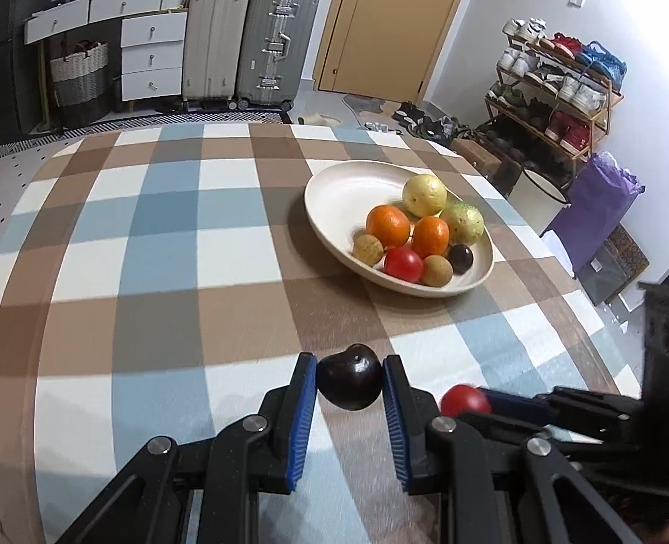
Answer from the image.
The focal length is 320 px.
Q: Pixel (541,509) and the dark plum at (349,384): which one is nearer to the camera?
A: Pixel (541,509), by the look of it.
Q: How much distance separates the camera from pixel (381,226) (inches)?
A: Estimated at 10.6 inches.
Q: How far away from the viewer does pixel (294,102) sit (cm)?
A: It's roughly 174.8 centimeters from the lens.
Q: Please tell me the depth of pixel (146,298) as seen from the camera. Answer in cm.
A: I'd say 20.3 centimeters.
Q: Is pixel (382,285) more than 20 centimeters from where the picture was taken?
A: yes
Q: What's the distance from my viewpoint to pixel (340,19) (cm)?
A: Depth: 164.7 centimeters.
